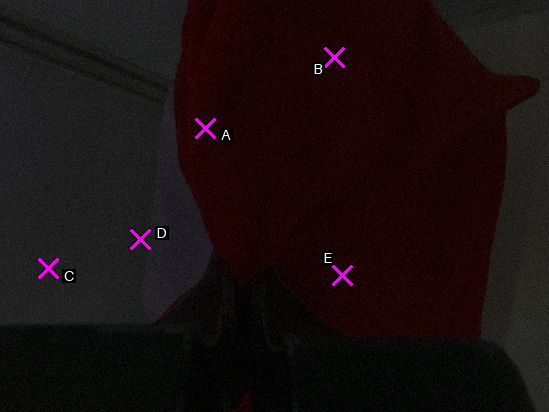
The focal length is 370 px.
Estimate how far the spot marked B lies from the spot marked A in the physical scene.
approximately 5.4 cm

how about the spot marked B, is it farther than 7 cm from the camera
yes

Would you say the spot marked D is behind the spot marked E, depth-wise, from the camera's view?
yes

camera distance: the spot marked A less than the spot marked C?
yes

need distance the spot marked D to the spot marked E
approximately 42.8 cm

